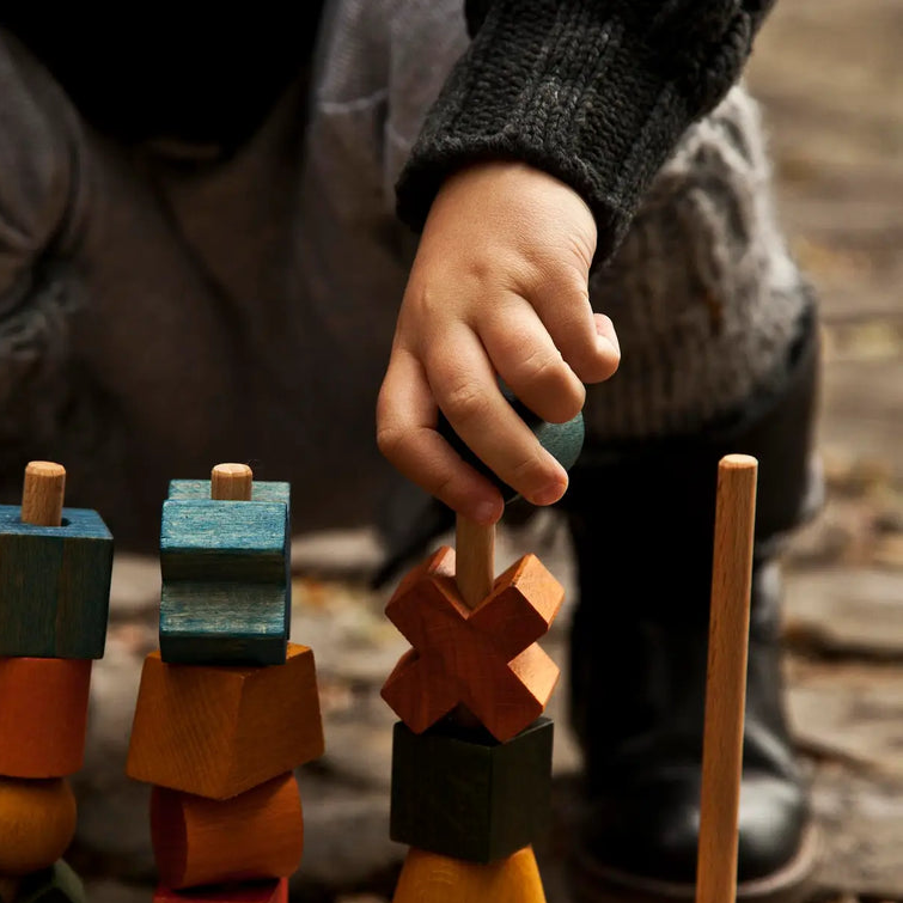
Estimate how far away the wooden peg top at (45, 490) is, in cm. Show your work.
Edges: (46, 461), (40, 526)
Actual size: about 1.9 cm
Apparent size = sqrt((46 - 40)^2 + (526 - 461)^2) = 65 px
Focal length: about 5630 px
Distance from the camera = focal length * actual size / apparent size = 5630 * 1.9 / 65 = 164.6 cm
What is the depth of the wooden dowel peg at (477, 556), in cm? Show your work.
Edges: (475, 521), (473, 609)
Actual size: about 2.6 cm
Apparent size = sqrt((475 - 473)^2 + (609 - 521)^2) = 88 px
Distance from the camera = focal length * actual size / apparent size = 5630 * 2.6 / 88 = 166.3 cm
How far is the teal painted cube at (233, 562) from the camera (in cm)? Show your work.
Edges: (208, 481), (208, 667)
Actual size: about 5.5 cm
Apparent size = 667 - 481 = 186 px
Distance from the camera = focal length * actual size / apparent size = 5630 * 5.5 / 186 = 166.5 cm
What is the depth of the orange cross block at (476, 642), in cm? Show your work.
Edges: (440, 547), (440, 720)
Actual size: about 5.2 cm
Apparent size = 720 - 547 = 173 px
Distance from the camera = focal length * actual size / apparent size = 5630 * 5.2 / 173 = 169.2 cm
